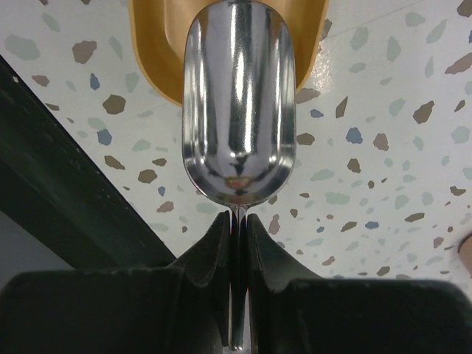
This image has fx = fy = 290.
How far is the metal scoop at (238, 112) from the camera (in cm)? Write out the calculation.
Actual size: about 5.2 cm
Edges: (183, 112), (294, 112)
Apparent size = 294 - 183 = 111 px
Distance = focal length * actual size / apparent size = 290 * 5.2 / 111 = 13.6 cm
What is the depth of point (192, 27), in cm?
12.8
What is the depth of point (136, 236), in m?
0.312
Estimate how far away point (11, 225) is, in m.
0.291
